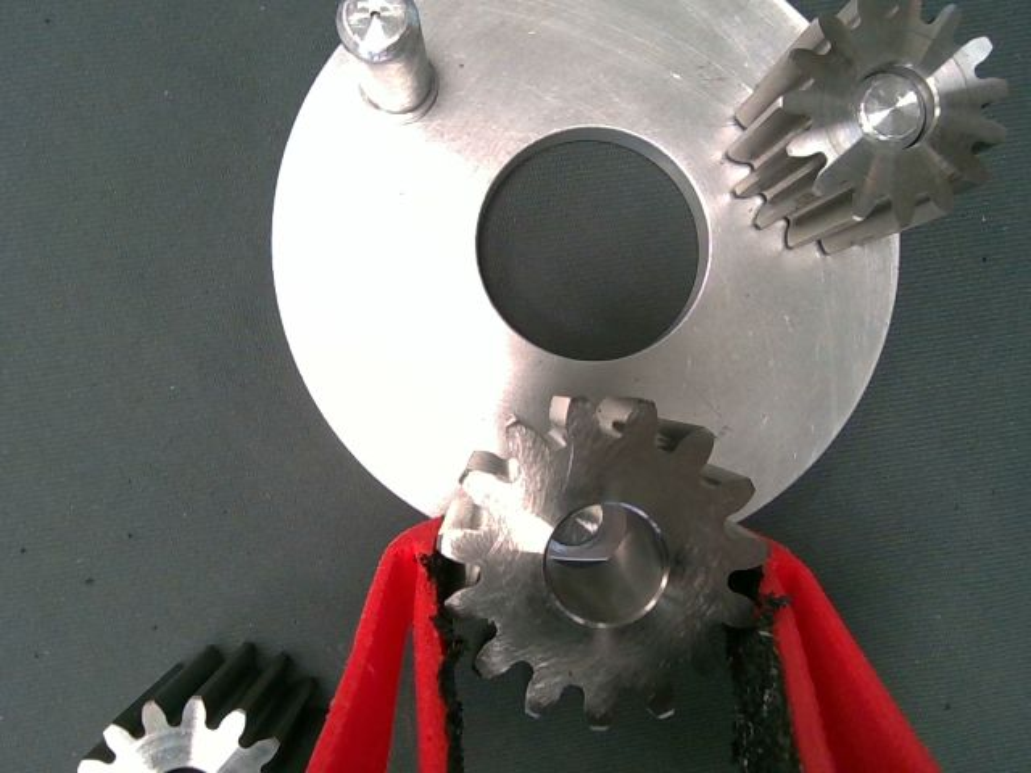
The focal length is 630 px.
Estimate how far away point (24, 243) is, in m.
0.134
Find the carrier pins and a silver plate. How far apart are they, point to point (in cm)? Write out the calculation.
Carrier pins: pixel (384, 47), depth ≈ 10.5 cm
Silver plate: pixel (405, 321), depth ≈ 13.2 cm
Gap across the image ≈ 4.3 cm
Depth gap = 13.2 - 10.5 = 2.7 cm
Total distance = √(gap across the image² + depth gap²) = √(4.3² + 2.7²) = 5.1 cm
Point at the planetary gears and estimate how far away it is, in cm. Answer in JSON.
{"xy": [600, 580], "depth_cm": 8.2}
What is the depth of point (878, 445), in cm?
14.7
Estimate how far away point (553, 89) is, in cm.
13.1
